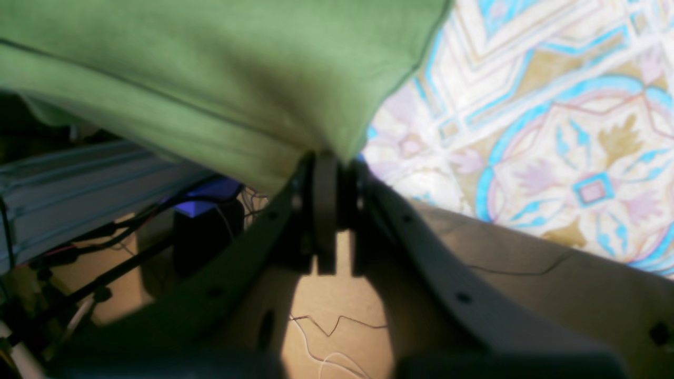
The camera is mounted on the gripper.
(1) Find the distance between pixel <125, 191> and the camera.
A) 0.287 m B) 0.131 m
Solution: A
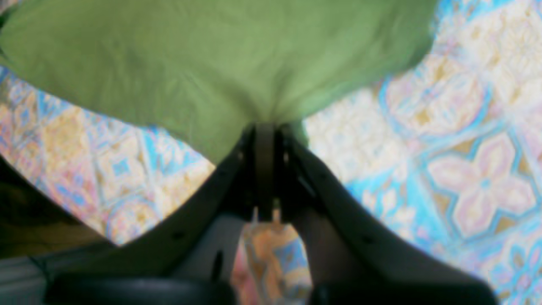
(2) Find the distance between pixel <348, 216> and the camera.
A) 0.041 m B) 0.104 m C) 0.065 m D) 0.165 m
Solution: C
